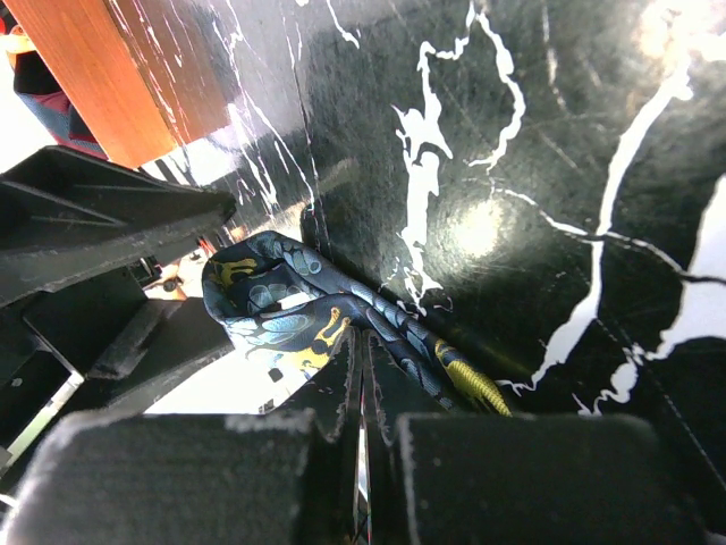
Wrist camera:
What distance is the surface at (492,165) from the camera at, in cm?
Approximately 6.1 centimetres.
Assess if the surface at (522,352) is at a larger distance from the camera than the surface at (262,187). Answer yes or no.
No
Which one is closer to the lens, the surface at (418,348) or the surface at (213,66), in this image?
The surface at (418,348) is the nearer one.
